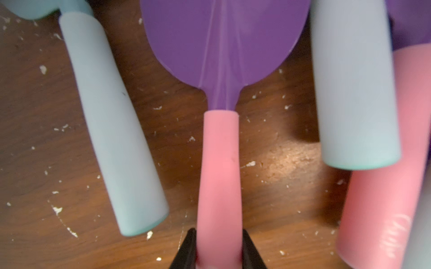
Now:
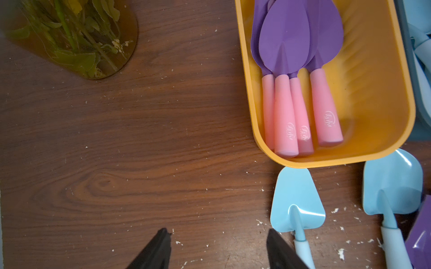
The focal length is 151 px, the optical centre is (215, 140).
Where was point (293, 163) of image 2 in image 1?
out of view
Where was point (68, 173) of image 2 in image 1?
out of view
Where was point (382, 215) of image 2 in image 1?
out of view
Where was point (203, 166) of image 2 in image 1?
out of view
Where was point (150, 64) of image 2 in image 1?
out of view
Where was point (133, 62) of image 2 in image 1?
out of view
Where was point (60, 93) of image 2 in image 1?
out of view
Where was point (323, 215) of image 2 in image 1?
out of view
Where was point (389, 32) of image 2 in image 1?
out of view
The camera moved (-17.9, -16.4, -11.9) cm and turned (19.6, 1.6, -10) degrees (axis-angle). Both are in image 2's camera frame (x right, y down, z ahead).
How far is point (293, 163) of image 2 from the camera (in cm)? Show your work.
In image 1: out of view, so can't triangulate
Depth ≈ 16.3 cm
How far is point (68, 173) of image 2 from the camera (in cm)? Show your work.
In image 1: out of view, so can't triangulate
Depth ≈ 24.7 cm
